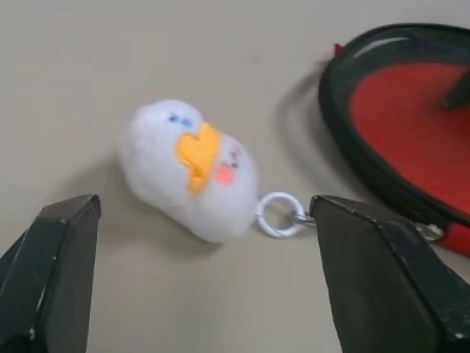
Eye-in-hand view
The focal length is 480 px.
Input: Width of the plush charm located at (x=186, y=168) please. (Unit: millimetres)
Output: Close to 40 mm.
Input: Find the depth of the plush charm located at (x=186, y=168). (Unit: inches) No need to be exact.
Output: About 7 in.
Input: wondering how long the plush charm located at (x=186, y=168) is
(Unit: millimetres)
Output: close to 61 mm
